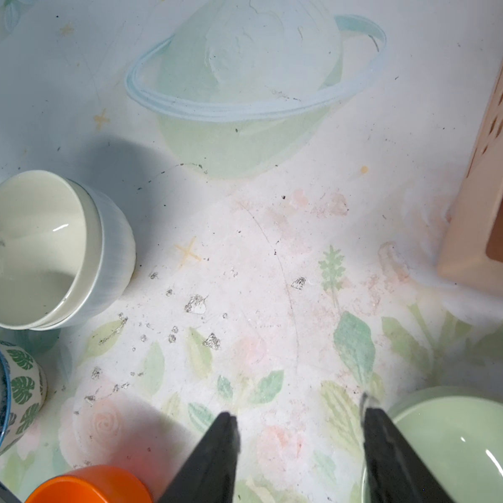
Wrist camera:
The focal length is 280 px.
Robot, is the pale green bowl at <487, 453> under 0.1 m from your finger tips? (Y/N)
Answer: N
